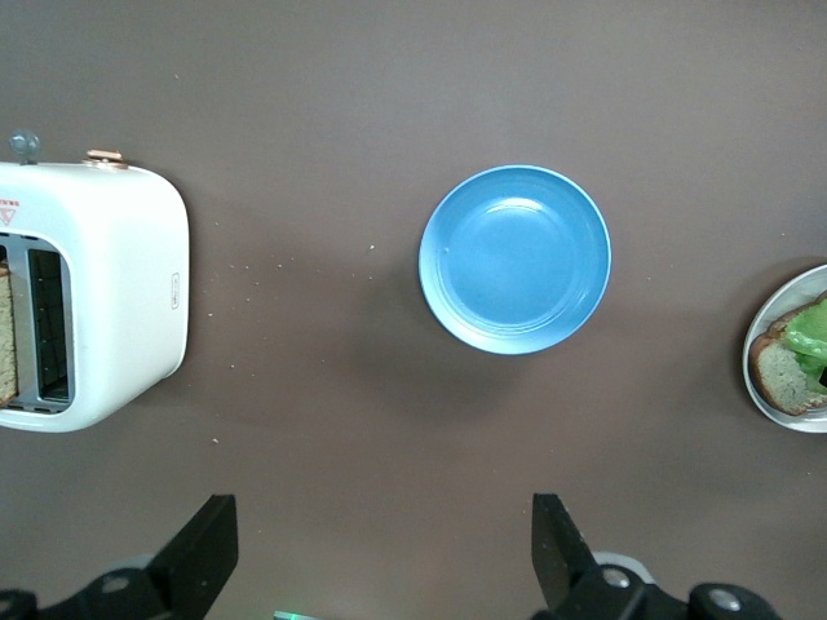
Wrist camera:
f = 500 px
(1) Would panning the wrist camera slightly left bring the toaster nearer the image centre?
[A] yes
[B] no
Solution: A
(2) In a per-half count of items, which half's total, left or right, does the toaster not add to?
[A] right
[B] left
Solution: A
